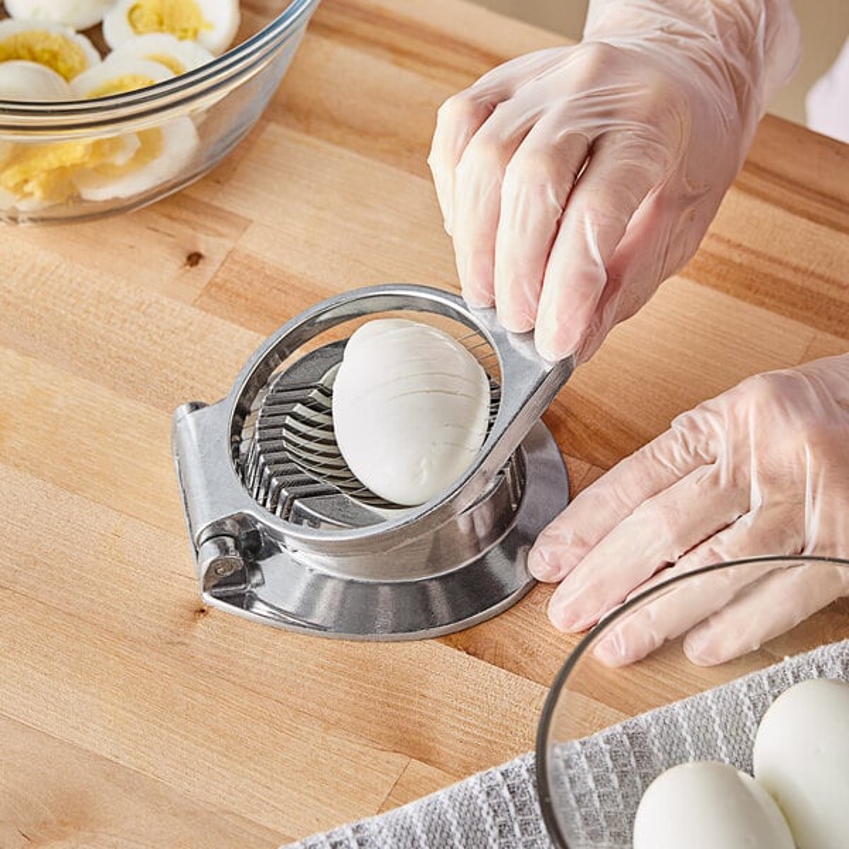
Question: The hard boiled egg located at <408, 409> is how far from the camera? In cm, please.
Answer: 58.5cm.

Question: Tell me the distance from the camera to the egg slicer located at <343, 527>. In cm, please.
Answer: 59.5cm.

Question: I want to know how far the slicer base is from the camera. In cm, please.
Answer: 60.9cm.

